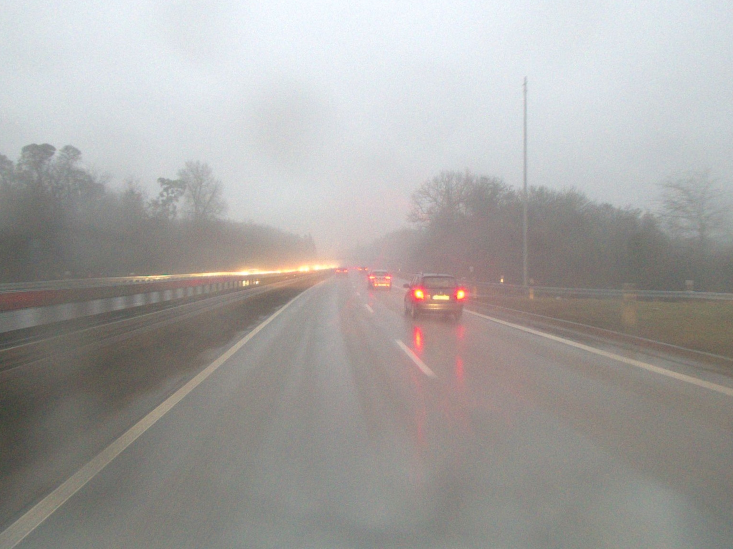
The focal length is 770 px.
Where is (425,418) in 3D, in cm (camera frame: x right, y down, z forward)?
(62, 144, 809)

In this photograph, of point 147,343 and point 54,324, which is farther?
point 147,343

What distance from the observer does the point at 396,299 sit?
23489mm

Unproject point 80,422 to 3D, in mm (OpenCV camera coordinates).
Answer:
(-2784, 1373, 7430)

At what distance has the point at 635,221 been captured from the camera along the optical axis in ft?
48.2

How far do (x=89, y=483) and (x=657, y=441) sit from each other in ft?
16.4

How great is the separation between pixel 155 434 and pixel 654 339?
10.3 m

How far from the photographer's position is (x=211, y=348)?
1477 centimetres

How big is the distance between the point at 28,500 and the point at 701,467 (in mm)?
5096

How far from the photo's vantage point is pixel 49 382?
379 inches

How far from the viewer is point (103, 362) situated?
12.8 m

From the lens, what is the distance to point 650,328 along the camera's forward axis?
1800cm

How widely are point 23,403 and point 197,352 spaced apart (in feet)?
18.9

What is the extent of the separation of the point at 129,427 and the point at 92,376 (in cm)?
337

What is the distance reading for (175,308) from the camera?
17.5 meters

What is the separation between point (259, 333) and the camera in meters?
18.8

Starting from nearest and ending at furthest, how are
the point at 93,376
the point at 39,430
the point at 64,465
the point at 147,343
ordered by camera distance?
the point at 64,465
the point at 39,430
the point at 93,376
the point at 147,343

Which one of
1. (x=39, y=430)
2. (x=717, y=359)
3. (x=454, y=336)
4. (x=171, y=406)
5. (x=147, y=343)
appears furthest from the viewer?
(x=454, y=336)

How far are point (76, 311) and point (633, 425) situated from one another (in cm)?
764

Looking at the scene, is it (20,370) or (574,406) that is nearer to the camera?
(20,370)

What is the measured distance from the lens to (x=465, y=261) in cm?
2346

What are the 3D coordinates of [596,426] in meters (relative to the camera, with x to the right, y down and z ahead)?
(2.29, 1.45, 7.75)

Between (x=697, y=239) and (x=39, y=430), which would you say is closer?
(x=39, y=430)
